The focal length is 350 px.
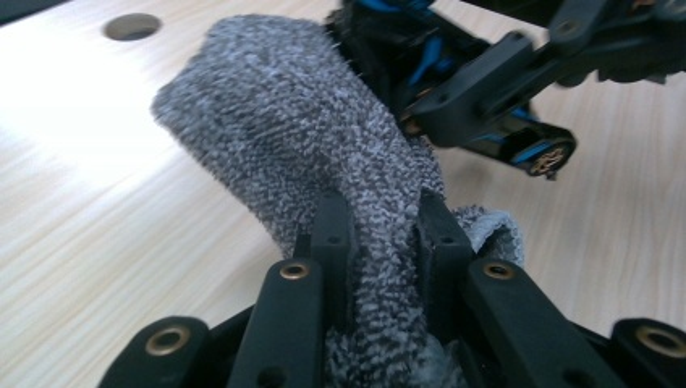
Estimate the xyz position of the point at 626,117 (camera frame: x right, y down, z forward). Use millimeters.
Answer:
(235, -64, 289)

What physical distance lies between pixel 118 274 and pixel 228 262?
0.057m

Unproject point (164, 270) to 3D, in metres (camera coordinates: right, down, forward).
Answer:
(-0.096, 0.041, 0.186)

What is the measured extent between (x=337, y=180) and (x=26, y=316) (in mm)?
179

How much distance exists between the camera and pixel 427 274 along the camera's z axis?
0.074 m

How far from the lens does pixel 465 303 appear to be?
0.069 meters

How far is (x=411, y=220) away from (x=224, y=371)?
0.052 metres

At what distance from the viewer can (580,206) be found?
0.755 feet

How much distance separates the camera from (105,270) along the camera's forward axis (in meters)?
0.185

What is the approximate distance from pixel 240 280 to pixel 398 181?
126mm

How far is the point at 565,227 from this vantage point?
0.220 m

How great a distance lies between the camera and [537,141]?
0.155 metres

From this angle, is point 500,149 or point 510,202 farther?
point 510,202

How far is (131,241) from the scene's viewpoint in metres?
0.195

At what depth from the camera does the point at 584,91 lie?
30.7 centimetres

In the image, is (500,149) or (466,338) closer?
(466,338)

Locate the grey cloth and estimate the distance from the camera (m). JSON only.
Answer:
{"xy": [308, 146], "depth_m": 0.095}

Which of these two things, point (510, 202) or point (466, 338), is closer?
point (466, 338)
